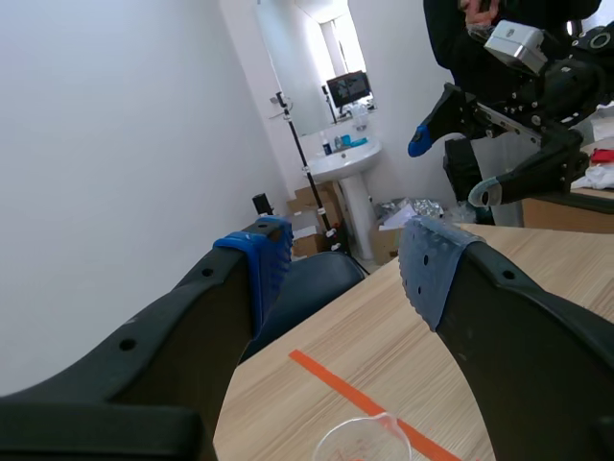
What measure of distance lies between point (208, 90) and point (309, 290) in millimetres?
1612

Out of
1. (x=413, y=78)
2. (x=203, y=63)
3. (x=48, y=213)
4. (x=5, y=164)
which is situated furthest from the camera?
(x=413, y=78)

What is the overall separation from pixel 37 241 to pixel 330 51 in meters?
3.51

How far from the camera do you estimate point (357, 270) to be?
2.759 feet

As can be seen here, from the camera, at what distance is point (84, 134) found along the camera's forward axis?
1252 millimetres

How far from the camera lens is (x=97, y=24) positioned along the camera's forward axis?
141.0 centimetres

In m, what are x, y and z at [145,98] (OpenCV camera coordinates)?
(-0.685, -0.577, 1.557)

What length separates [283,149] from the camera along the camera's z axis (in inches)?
107.31

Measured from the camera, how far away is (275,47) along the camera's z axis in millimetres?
2845

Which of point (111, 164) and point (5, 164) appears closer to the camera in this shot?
point (5, 164)

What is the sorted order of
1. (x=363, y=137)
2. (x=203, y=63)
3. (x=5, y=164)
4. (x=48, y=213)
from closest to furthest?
(x=5, y=164), (x=48, y=213), (x=203, y=63), (x=363, y=137)

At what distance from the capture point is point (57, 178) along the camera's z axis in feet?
3.71

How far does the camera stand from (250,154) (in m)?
2.33

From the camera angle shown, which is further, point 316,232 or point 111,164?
point 316,232

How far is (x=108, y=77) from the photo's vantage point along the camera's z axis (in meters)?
1.40

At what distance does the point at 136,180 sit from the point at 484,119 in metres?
1.31

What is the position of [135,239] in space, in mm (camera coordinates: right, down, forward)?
(-615, 8, 1324)

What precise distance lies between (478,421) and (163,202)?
1.38m

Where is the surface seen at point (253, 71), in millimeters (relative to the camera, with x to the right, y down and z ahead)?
(-372, -1091, 2471)

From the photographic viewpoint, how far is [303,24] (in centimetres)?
350.1

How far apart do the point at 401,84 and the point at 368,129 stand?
1.148 feet

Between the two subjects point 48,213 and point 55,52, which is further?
point 55,52

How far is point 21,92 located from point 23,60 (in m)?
0.12
